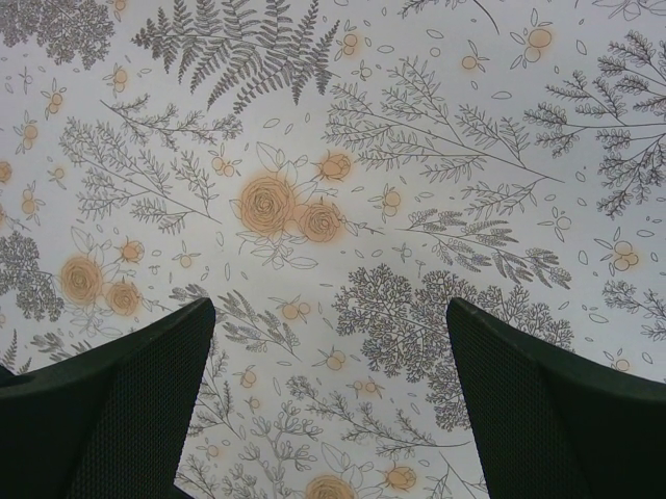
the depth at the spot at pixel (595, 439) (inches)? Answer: 2.5
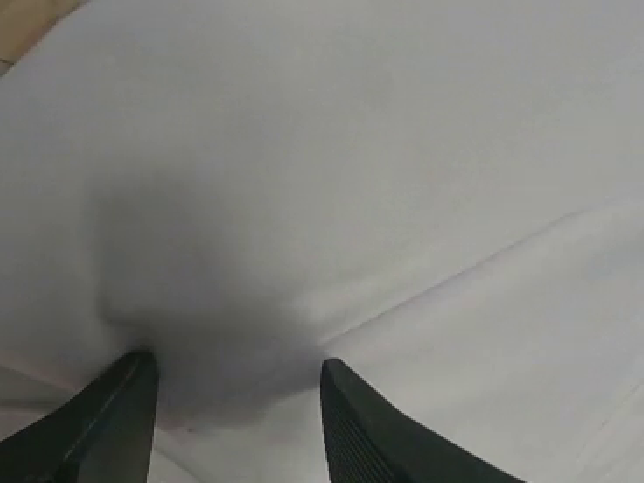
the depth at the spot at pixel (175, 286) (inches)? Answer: 5.5
